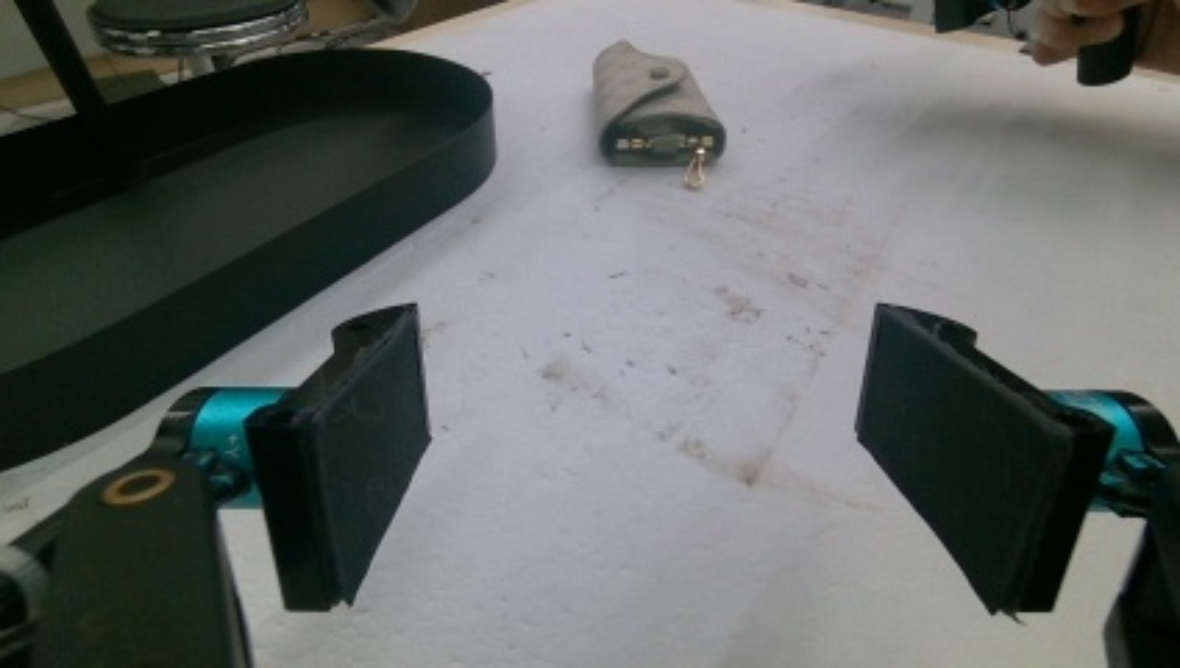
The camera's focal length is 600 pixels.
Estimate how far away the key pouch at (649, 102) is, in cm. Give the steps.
Actual size: about 5.3 cm
Edges: (595, 107), (701, 99)
Size in pixels = sqrt((701 - 595)^2 + (107 - 99)^2) = 106 px
Depth = focal length * actual size / size in pixels = 600 * 5.3 / 106 = 30.0 cm
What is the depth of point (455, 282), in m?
0.231
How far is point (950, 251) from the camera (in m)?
0.257
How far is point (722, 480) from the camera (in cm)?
16.7
